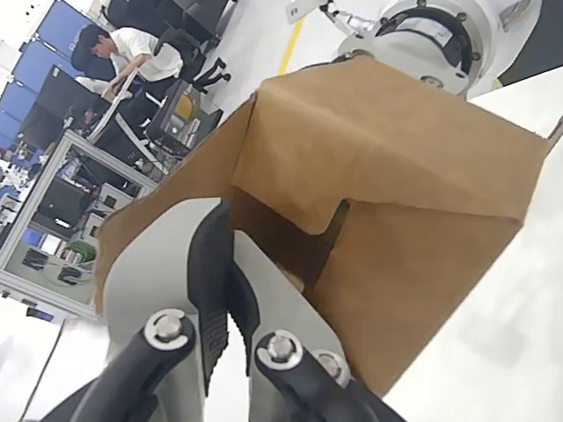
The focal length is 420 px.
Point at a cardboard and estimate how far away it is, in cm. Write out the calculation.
Position in the image: (384, 190)
Edge pixels: (186, 159), (487, 268)
Size in pixels = sqrt((487 - 186)**2 + (268 - 159)**2) = 320 px
Real size ~ 10.0 cm
Distance = focal length * real size / size in pixels = 420 * 10.0 / 320 = 13.1 cm
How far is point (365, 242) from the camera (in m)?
0.133
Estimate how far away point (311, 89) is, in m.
0.140
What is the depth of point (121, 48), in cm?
317.4
